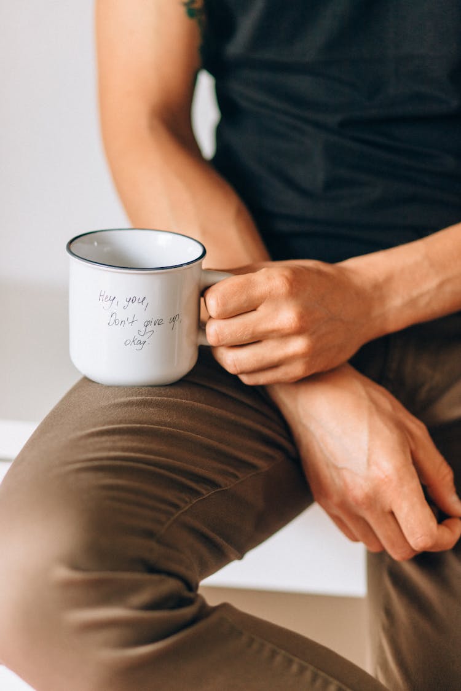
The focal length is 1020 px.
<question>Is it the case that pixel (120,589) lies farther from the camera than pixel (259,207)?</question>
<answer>No</answer>
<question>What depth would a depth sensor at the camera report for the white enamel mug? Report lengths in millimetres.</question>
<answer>593</answer>
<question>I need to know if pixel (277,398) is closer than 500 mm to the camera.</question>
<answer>No</answer>
